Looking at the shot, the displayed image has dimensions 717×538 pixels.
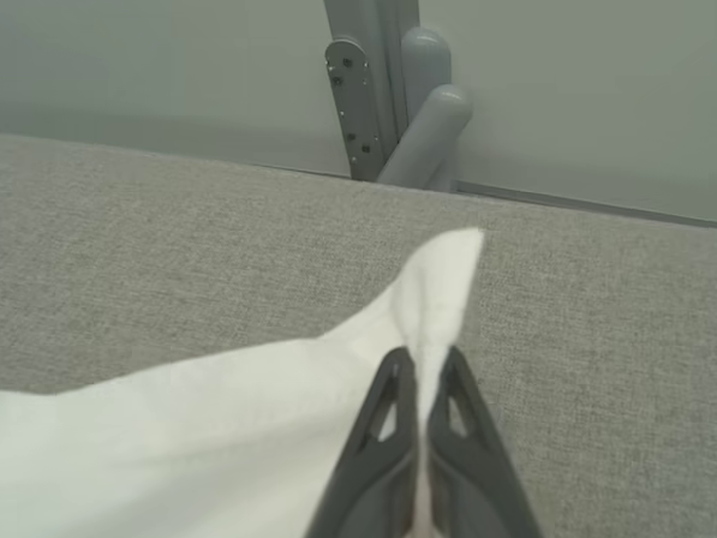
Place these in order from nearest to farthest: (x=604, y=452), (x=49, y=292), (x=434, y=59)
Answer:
1. (x=604, y=452)
2. (x=49, y=292)
3. (x=434, y=59)

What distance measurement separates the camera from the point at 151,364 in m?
0.18

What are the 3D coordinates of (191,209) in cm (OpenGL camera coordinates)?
(-6.1, 2.1, -22.4)

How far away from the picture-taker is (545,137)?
1.483 ft

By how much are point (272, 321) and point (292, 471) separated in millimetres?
51

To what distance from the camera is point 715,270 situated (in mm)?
179

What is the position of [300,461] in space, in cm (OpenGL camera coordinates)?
(-1.4, -4.9, -14.7)

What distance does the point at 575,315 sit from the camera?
17.3cm

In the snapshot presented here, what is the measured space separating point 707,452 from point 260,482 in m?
0.11

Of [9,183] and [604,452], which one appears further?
[9,183]

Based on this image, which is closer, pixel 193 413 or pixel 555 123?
pixel 193 413

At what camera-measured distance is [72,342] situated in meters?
0.19

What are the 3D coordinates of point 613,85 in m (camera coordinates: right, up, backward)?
(0.174, 0.125, -0.400)

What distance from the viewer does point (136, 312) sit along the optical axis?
191mm

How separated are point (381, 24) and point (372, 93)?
0.157 ft

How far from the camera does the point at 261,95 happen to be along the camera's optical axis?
525mm

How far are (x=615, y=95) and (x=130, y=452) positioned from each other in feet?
1.25

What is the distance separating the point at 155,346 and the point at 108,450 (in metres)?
0.03

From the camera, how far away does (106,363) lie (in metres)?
0.18

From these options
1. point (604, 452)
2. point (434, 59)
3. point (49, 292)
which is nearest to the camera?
point (604, 452)

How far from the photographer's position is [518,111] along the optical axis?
0.44 meters

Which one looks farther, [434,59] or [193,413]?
[434,59]

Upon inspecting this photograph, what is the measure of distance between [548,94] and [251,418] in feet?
1.16
